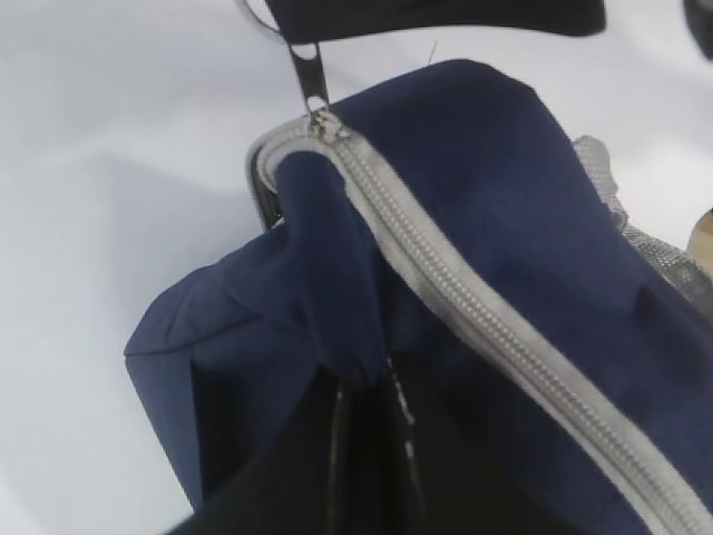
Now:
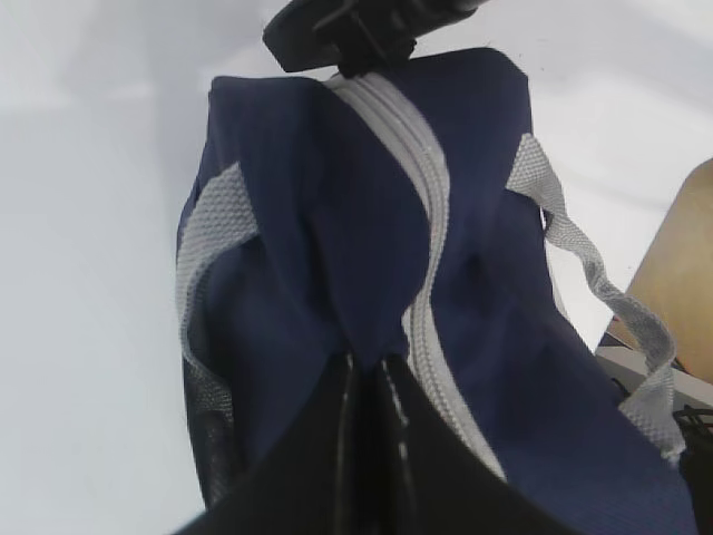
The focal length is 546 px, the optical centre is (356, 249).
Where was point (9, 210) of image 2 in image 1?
out of view
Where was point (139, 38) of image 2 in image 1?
[93, 117]
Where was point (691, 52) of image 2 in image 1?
[676, 82]
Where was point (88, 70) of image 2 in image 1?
[36, 158]
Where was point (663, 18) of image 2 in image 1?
[643, 49]
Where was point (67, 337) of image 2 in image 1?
[29, 472]
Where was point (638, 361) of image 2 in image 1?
hidden
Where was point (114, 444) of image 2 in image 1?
out of view
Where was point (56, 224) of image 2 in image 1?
[7, 338]
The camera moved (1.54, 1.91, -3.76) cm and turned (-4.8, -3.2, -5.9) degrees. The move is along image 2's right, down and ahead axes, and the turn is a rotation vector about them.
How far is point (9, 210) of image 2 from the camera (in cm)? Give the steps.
Match in image 1: out of view, so can't triangulate
Depth by eye ≈ 34.3 cm
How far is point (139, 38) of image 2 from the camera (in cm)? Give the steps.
Match in image 1: (93, 117)
Lens distortion: small
Without the rotation = (93, 117) rotated by (4.8, 3.2, 5.9) degrees = (141, 46)
Disparity in y = 46 - 38 = 8 px, too small to triangulate
Depth by eye ≈ 36.3 cm
